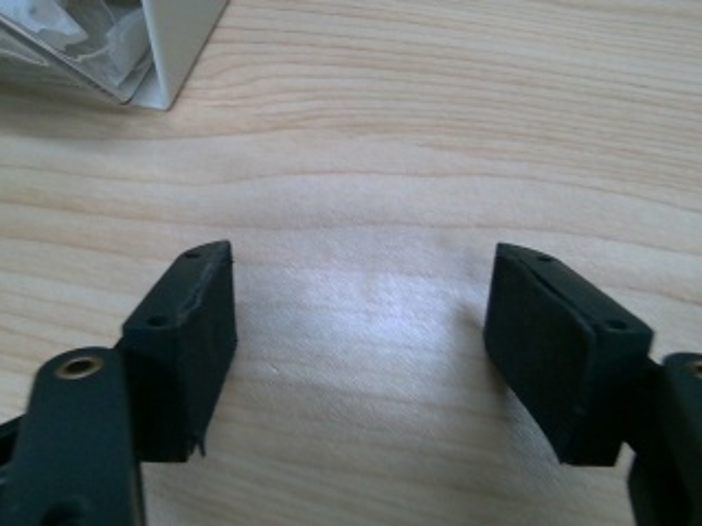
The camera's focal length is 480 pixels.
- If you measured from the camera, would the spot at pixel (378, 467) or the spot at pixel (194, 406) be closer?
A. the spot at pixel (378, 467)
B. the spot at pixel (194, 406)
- B
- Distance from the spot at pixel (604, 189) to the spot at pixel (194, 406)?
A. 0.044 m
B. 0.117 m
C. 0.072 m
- B
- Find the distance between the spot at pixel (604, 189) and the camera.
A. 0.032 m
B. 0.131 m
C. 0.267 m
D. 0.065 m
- B
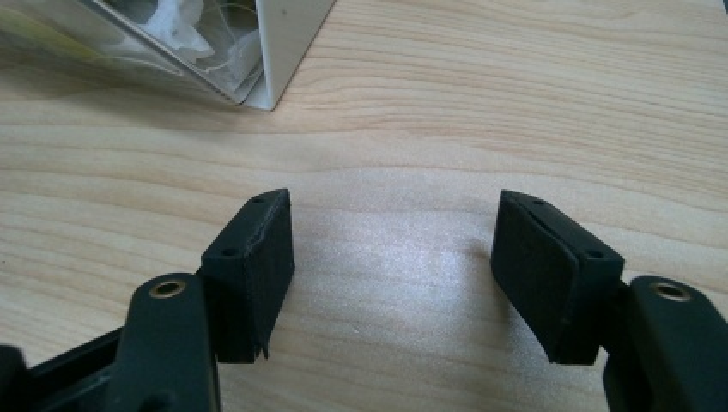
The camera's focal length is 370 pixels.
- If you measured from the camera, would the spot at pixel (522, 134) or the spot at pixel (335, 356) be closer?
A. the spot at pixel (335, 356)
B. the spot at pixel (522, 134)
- A
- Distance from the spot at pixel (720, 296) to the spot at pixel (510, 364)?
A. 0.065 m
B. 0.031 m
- A
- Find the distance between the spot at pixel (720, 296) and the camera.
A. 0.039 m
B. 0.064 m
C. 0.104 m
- C
